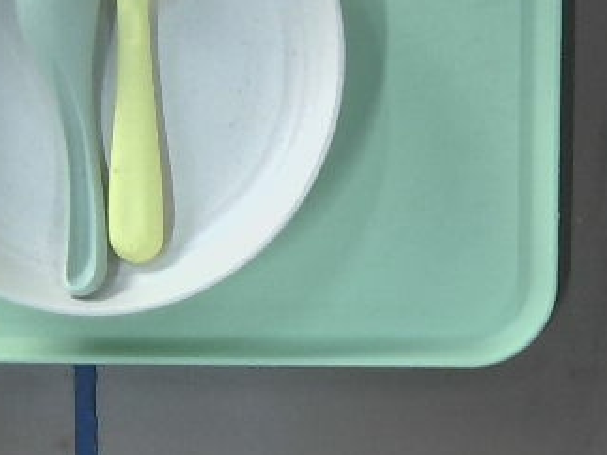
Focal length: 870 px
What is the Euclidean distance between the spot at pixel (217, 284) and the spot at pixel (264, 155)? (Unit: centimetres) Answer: 5.8 cm.
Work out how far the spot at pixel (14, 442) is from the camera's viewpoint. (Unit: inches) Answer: 15.2 in.
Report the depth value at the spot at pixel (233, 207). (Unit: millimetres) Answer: 362 mm.
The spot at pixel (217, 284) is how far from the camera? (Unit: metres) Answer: 0.370 m.
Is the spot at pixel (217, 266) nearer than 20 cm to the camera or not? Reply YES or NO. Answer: NO.
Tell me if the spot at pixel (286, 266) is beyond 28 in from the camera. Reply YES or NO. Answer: NO.
